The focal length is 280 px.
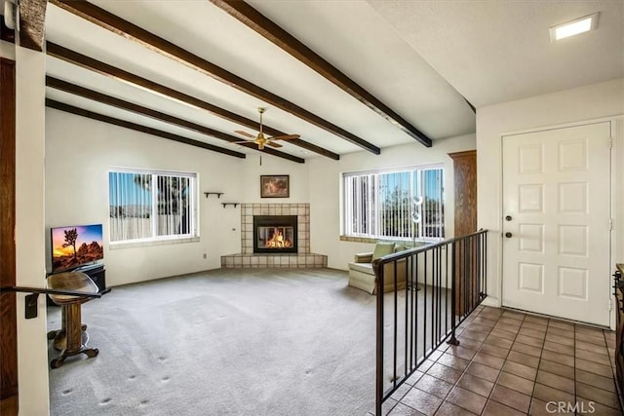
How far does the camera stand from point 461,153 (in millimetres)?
3475

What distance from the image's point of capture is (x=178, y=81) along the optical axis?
347cm

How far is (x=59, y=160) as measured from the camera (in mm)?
4363

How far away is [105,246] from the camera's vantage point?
482 cm

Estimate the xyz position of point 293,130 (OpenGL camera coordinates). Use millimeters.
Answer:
(-317, 1371, -4938)

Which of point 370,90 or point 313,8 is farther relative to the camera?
point 370,90

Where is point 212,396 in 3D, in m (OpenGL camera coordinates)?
(-0.70, -1.32, -1.97)

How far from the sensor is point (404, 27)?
1.87 m

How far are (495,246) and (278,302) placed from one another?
2.82 metres

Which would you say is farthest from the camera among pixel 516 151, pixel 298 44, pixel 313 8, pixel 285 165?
pixel 285 165

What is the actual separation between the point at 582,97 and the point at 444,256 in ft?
9.03

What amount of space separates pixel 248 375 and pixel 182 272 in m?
4.26

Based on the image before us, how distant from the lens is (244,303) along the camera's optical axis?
393 cm

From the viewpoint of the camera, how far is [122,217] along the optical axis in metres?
5.12

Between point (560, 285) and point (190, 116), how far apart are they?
541 cm

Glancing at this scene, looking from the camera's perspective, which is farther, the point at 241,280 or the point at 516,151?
the point at 241,280

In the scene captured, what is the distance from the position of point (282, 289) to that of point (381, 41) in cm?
369

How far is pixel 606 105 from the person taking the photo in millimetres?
2611

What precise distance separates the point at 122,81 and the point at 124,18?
1073 mm

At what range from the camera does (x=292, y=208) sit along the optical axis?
6.75 m

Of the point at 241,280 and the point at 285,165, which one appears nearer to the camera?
the point at 241,280

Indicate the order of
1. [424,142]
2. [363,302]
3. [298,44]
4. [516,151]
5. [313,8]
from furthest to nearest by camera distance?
[424,142] → [363,302] → [516,151] → [298,44] → [313,8]

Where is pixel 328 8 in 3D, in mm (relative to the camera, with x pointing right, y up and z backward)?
(117, 1455, -2045)
